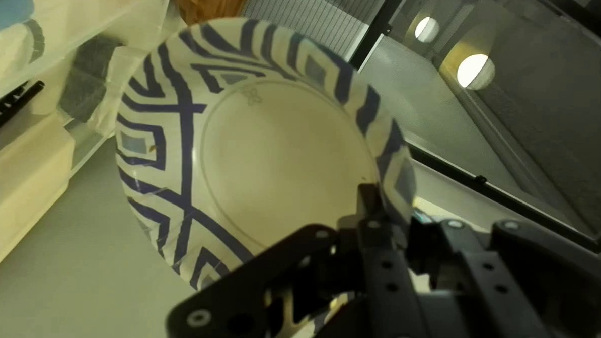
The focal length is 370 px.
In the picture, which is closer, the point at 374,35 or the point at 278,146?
the point at 278,146

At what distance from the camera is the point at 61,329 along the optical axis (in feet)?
1.694

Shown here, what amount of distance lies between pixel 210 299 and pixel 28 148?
0.519 meters

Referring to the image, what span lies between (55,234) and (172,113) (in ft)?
1.707

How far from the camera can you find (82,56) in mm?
596

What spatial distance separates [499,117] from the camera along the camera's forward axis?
2.390 metres

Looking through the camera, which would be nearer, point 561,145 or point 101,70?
point 101,70

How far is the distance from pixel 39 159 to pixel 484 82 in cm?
251.3

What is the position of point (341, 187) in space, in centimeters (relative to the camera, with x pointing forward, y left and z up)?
(19.0, -2.1, -0.9)

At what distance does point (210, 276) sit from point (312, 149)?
3.67 inches

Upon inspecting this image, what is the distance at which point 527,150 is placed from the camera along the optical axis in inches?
89.05

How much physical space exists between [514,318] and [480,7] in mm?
2509

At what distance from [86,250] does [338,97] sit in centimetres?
59.2

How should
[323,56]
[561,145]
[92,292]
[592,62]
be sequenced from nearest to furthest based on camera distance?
1. [323,56]
2. [92,292]
3. [592,62]
4. [561,145]

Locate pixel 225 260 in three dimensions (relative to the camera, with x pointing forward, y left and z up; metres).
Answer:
(0.214, 0.043, -0.053)

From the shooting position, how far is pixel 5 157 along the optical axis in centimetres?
45.9

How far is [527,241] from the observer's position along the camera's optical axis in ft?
0.368

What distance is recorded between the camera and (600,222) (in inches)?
72.19

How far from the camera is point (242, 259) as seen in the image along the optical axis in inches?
8.54

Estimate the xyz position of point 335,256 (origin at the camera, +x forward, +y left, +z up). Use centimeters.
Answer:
(12.0, -1.2, -2.8)

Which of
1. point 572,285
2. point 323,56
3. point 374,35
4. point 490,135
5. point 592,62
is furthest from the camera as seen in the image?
point 490,135

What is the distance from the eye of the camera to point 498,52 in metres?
2.196

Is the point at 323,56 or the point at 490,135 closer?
the point at 323,56
